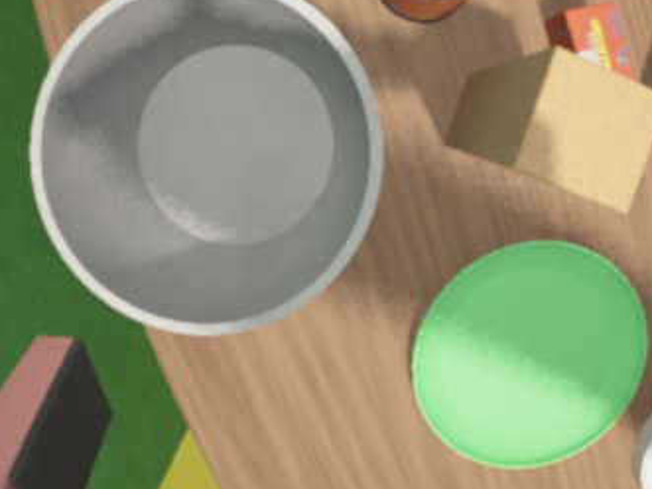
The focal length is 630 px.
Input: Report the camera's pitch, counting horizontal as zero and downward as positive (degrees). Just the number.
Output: 78
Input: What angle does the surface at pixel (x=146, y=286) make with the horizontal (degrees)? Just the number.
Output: 85
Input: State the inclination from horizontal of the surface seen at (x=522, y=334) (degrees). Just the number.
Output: 0
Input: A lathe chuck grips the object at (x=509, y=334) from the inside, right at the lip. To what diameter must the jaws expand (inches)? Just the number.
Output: 5.5
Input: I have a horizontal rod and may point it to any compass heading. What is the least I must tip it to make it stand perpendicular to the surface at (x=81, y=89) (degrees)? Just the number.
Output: 5
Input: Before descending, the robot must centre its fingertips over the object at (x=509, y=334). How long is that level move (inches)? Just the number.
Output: 5.5
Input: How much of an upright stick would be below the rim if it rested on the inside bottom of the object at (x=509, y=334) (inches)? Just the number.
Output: 0.5
